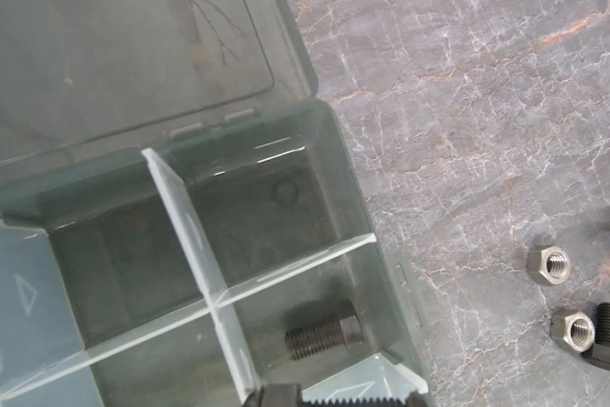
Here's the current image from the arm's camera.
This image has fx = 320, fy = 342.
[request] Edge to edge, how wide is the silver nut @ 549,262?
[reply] 2.8 cm.
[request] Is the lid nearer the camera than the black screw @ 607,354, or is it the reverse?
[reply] The lid.
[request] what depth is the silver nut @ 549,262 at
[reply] 22.5 cm.
